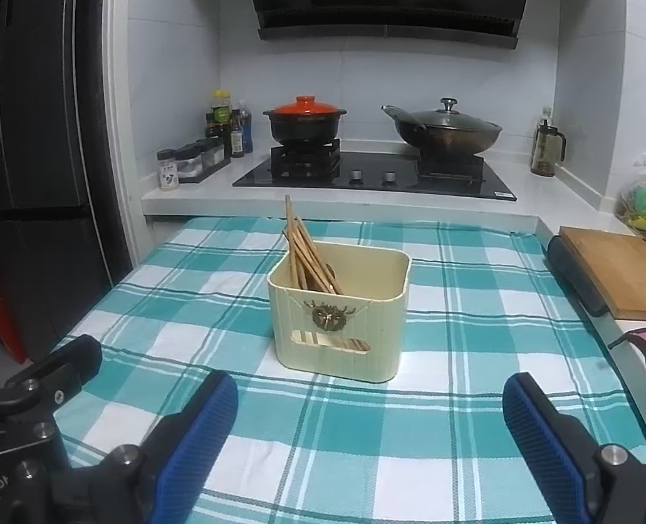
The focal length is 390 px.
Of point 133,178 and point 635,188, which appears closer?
point 635,188

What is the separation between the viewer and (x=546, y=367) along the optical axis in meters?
0.445

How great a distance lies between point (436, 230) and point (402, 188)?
0.161 meters

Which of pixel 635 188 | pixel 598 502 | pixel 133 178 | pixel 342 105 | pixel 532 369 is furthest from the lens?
pixel 342 105

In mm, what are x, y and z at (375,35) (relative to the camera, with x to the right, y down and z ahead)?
(160, -778, 1148)

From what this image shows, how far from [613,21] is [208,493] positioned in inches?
49.95

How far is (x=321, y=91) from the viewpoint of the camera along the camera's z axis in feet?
4.281

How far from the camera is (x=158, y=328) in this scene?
0.560 m

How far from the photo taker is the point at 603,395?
0.382 metres

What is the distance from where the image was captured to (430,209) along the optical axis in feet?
2.758

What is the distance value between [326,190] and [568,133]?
0.832m

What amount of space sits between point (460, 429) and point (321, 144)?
3.021 feet

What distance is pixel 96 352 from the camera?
0.137 meters

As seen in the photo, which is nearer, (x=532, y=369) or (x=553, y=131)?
(x=532, y=369)

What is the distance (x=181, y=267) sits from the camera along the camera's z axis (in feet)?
2.421

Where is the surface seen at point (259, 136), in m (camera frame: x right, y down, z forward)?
(-0.255, -0.483, 1.428)

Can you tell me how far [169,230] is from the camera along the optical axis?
101.3cm

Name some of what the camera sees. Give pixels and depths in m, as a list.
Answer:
- red-lidded pot [306, 123]: 1.042 m
- wok [447, 135]: 0.928 m
- stove [375, 176]: 1.047 m
- wooden cutting board [629, 276]: 0.493 m
- chopsticks [306, 251]: 0.515 m
